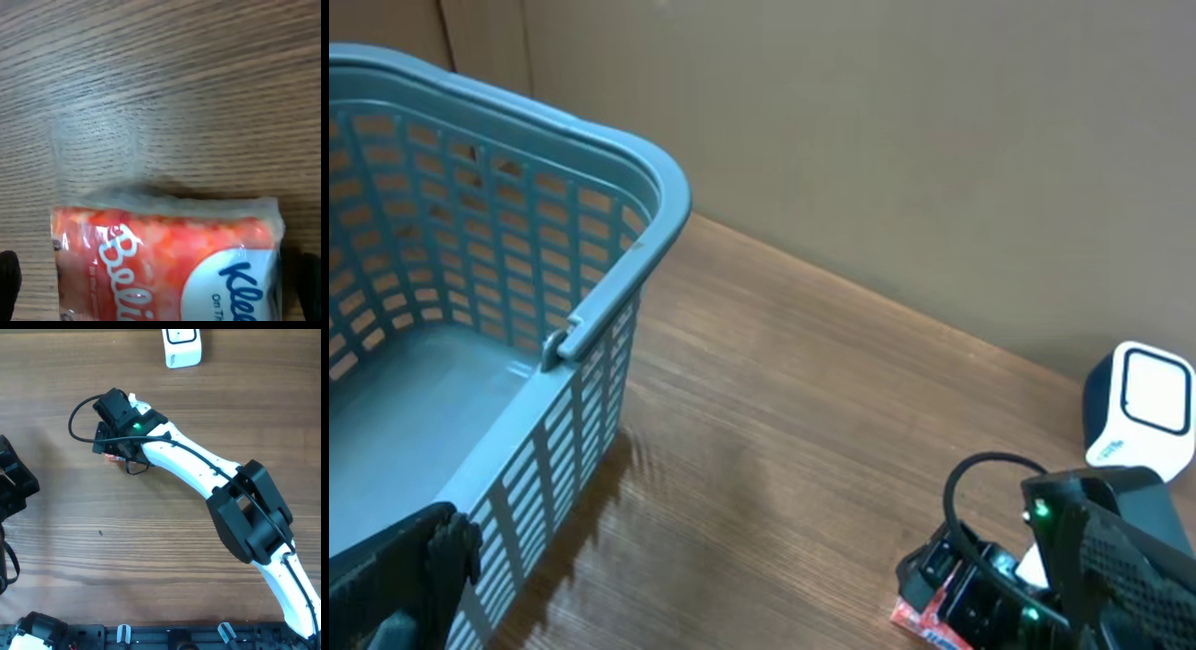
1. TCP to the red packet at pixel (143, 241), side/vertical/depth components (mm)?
Left: 4 mm / up: 17 mm / back: 8 mm
